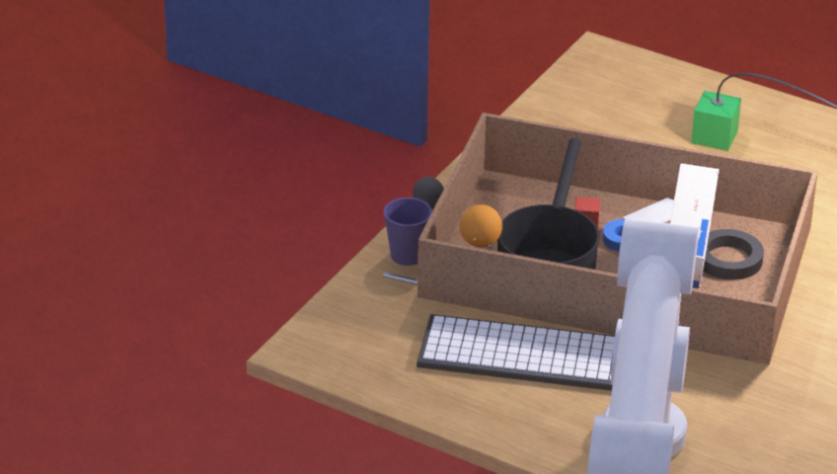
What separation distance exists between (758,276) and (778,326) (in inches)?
7.02

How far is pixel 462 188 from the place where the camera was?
4545 mm

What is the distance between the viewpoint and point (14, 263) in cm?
577.4

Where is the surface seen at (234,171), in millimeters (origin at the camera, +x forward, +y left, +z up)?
(6070, 428, 153)

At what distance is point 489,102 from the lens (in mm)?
6319

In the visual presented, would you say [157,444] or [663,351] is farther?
[157,444]

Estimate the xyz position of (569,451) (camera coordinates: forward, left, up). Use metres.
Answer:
(4.080, -0.235, -0.336)

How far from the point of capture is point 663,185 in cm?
460.0

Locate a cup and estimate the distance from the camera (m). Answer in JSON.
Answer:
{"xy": [406, 228], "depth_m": 4.405}

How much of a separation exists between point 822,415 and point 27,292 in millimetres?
2146

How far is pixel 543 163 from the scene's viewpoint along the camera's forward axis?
4648mm

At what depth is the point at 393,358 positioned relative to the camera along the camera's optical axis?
4.261m

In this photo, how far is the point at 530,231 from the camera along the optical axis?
4.471 m

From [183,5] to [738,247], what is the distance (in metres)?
2.209

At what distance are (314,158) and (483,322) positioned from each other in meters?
1.865

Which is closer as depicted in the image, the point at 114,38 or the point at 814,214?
the point at 814,214

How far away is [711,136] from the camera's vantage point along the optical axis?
15.587 feet

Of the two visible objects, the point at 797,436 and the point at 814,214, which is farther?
the point at 814,214
